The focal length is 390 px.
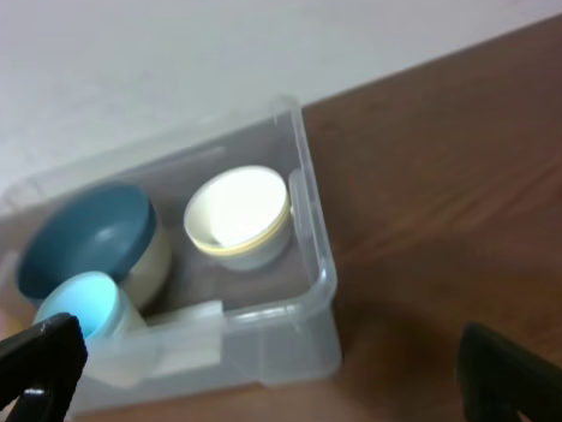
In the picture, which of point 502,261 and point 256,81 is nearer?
point 502,261

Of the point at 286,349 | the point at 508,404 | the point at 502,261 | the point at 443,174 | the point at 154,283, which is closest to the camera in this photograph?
the point at 508,404

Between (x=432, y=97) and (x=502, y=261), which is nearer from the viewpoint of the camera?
(x=502, y=261)

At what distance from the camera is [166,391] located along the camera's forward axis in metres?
0.358

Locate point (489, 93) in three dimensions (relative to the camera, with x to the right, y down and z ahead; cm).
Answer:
(27.7, -15.7, 52.7)

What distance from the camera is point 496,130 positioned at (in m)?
0.476

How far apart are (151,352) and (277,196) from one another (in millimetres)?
203

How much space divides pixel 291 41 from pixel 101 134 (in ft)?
1.115

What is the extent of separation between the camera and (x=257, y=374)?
1.095ft

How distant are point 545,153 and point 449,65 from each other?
0.782 ft

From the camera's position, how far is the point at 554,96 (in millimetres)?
482

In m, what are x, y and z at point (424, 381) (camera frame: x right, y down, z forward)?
(0.113, 0.135, 0.313)

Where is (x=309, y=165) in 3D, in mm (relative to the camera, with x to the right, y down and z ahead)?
(23, -38, 327)

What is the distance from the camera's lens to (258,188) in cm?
43.6

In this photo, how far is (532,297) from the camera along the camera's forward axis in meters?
0.330

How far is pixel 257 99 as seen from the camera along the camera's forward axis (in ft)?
2.035

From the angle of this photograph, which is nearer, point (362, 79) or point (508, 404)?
point (508, 404)

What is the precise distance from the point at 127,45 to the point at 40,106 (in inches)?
7.02

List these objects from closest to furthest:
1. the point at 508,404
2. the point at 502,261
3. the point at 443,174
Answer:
the point at 508,404 → the point at 502,261 → the point at 443,174

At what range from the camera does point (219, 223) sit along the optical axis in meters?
0.433

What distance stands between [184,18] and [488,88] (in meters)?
0.425

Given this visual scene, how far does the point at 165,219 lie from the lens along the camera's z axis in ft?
1.703

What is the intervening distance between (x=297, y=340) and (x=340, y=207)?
0.226 metres
